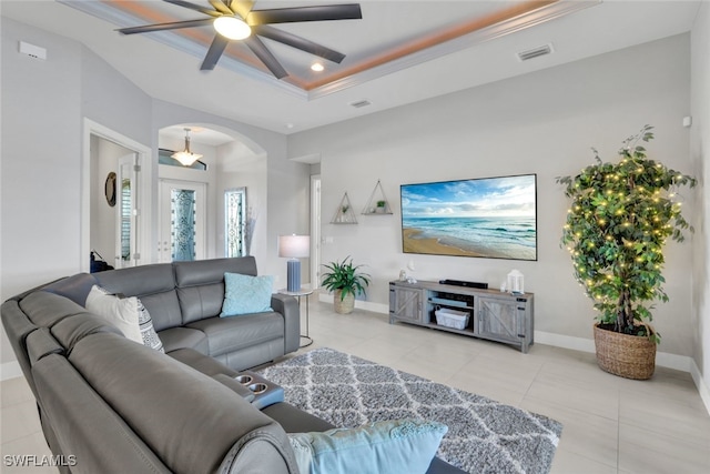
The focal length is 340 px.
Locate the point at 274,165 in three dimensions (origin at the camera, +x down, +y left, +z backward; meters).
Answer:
(-1.33, 1.50, -6.32)

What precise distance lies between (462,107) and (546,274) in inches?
90.4

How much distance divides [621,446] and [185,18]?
4.75 m

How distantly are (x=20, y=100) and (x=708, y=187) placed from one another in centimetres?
560

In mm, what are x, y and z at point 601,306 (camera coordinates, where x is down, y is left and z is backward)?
(634, -2238, -3061)

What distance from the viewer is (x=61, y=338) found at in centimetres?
116

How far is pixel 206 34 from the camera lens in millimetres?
3467

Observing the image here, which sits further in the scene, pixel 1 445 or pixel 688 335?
pixel 688 335

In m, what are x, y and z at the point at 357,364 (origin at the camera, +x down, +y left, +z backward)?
(1.21, -0.03, -3.21)

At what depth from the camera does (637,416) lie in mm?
2354

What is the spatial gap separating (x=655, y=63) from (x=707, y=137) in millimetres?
1134

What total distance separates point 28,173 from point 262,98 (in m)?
2.66

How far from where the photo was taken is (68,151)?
321cm

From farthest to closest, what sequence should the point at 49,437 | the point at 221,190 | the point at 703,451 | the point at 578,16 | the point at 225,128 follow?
1. the point at 221,190
2. the point at 225,128
3. the point at 578,16
4. the point at 703,451
5. the point at 49,437

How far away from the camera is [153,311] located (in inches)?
110

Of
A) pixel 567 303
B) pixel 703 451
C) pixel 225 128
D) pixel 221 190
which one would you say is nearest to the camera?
pixel 703 451

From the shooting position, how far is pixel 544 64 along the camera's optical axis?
11.9 feet

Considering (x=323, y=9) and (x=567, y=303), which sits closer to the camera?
(x=323, y=9)

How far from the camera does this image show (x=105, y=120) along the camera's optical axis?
3680 mm

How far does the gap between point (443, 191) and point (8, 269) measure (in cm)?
451

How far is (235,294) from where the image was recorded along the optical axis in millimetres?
3246

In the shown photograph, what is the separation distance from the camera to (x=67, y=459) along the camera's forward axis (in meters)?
0.95

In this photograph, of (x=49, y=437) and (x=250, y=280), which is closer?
(x=49, y=437)
